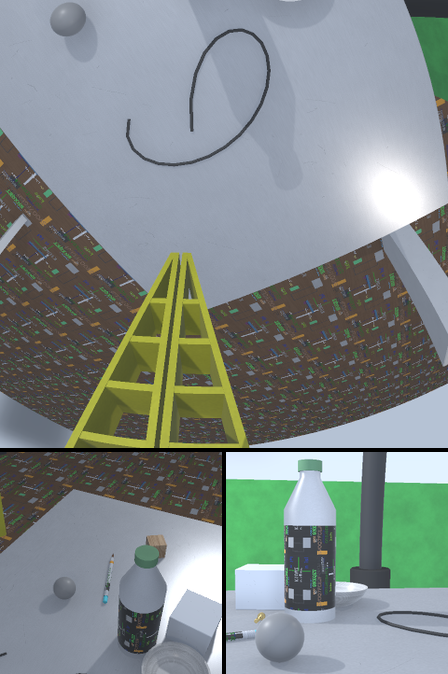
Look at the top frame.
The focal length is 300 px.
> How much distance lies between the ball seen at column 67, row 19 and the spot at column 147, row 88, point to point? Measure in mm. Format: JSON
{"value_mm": 130}
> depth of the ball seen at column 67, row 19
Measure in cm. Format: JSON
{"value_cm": 24.2}
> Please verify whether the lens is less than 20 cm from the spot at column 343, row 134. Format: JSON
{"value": false}
